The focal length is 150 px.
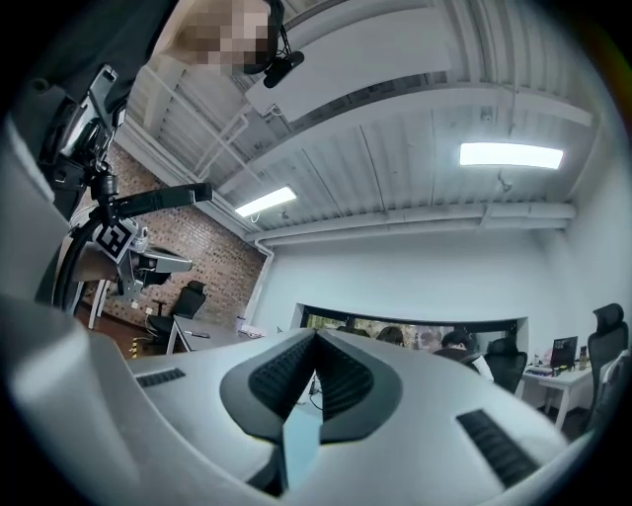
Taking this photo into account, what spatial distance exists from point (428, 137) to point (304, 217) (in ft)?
7.371

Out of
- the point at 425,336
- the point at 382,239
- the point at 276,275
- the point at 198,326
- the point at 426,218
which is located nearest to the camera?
the point at 198,326

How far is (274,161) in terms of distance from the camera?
145.6 cm

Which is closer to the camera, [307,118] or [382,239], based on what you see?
[307,118]

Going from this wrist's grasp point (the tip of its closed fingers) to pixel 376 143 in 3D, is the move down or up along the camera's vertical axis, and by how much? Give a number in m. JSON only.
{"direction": "up", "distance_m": 1.196}

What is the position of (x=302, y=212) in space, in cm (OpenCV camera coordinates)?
(-26.7, -73.2, 267.5)

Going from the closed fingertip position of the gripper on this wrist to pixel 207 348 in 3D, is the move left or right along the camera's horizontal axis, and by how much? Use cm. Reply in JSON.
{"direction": "left", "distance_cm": 70.5}

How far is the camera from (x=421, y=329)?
1582 millimetres

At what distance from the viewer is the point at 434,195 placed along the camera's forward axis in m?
1.594

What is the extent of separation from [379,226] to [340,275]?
0.973 meters

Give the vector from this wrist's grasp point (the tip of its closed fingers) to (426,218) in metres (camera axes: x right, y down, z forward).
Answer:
(1.164, -0.415, 1.256)

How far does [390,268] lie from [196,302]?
2786 millimetres

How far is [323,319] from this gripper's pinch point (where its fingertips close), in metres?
2.475

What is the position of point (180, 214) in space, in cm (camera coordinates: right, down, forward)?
(-219.7, -60.9, 186.0)

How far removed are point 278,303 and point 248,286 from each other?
0.855 meters

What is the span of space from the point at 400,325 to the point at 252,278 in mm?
2857

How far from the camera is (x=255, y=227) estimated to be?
2726 mm

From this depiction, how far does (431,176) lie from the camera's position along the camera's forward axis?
1398 millimetres

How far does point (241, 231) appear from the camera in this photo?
283.3 centimetres

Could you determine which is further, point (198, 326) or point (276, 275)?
point (276, 275)

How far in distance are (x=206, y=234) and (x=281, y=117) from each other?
218.1cm

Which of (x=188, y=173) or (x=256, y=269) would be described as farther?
(x=256, y=269)

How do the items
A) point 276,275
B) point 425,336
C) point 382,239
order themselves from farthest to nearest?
point 276,275 → point 382,239 → point 425,336

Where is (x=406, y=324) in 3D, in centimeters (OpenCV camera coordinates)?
(117.6, 94.8, 169.1)

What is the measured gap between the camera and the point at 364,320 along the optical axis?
2.009 meters

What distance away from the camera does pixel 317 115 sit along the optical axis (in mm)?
1157

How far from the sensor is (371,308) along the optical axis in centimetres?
188.5
